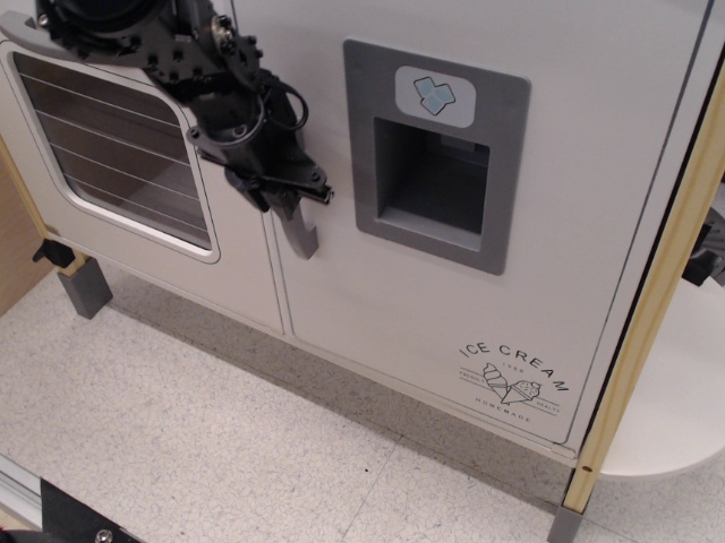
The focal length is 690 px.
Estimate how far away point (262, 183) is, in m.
0.472
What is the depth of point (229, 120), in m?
0.374
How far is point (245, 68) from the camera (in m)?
0.342
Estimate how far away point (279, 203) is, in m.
0.445
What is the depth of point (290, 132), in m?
0.424
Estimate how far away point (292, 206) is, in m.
0.442
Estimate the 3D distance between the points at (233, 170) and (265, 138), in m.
0.058
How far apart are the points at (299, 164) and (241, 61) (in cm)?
9.9
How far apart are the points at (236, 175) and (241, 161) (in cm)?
3.4
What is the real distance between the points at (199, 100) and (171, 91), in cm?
1.5
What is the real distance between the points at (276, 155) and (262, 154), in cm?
1.7
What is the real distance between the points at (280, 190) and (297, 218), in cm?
3.0
